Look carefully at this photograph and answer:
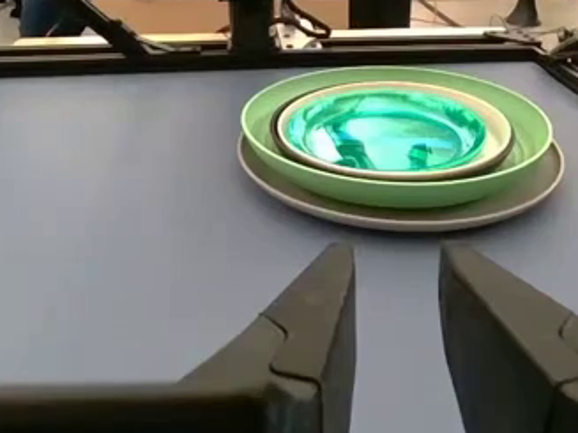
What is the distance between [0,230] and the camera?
40.2cm

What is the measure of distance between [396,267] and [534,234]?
0.10 meters

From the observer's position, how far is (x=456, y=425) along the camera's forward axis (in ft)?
0.82

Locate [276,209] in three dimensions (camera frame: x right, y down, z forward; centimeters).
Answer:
(-0.8, -0.5, 41.0)

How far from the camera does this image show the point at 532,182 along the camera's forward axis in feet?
1.30

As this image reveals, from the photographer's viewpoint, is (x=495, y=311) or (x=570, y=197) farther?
(x=570, y=197)

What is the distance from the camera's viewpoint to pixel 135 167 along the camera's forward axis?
479 millimetres

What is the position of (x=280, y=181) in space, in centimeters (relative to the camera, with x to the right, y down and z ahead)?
(-0.5, -2.5, 41.0)

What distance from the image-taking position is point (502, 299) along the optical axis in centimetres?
7.8

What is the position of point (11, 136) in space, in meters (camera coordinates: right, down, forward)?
(-0.250, -0.073, 0.539)

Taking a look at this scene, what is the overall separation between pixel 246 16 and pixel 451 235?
0.43 meters

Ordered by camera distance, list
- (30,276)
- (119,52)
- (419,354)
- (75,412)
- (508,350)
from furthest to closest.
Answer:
1. (119,52)
2. (30,276)
3. (419,354)
4. (508,350)
5. (75,412)

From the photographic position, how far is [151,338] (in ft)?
0.99

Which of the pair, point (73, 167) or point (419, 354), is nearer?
point (419, 354)

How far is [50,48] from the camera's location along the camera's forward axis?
2.335 ft

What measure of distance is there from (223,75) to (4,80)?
247 mm

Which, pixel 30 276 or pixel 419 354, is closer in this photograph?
pixel 419 354

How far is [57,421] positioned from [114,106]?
1.962 feet

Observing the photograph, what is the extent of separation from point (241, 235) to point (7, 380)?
0.15m

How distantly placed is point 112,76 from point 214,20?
1.11 metres

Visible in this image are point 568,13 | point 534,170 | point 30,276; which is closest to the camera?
point 30,276

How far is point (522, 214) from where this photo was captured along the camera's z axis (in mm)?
397

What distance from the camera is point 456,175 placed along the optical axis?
1.235 ft
